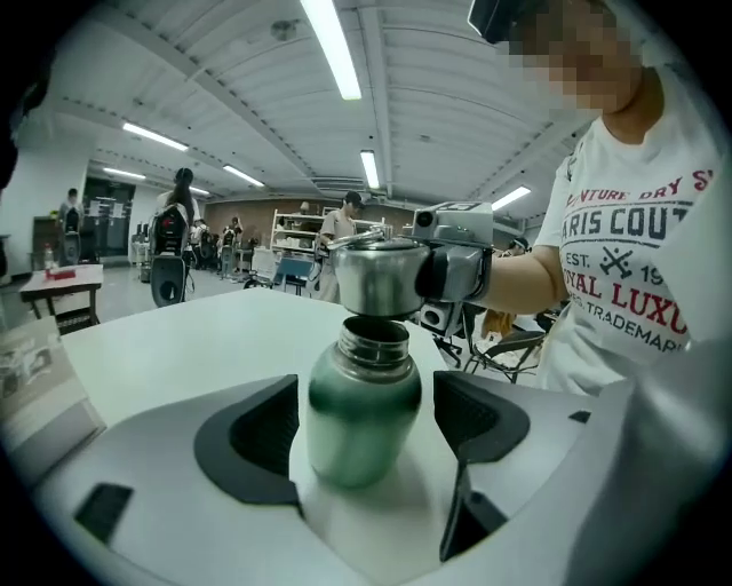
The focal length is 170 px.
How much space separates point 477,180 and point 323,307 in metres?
3.881

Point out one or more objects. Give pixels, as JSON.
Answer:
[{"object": "green bottle", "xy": [363, 408]}]

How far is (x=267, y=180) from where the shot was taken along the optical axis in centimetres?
382.8

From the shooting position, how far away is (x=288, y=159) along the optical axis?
268.8 centimetres

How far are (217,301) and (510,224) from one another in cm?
573.5

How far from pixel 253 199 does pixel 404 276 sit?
234.75 inches

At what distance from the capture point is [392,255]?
0.069 meters

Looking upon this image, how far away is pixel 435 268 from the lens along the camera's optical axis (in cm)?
7.8

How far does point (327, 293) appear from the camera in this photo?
6.067 ft

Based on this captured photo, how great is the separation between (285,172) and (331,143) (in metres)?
1.759

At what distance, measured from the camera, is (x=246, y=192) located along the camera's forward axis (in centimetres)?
416.6

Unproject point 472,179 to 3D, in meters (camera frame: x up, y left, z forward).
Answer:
(2.196, -2.047, 2.724)

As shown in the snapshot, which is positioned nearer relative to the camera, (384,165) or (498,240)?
(384,165)

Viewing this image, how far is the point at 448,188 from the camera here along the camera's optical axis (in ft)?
11.130

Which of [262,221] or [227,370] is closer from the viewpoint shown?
[227,370]

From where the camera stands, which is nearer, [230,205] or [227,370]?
[227,370]

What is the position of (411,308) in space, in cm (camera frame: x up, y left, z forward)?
(-0.8, -2.0, 7.9)

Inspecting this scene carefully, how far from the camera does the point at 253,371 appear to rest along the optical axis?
0.193 metres
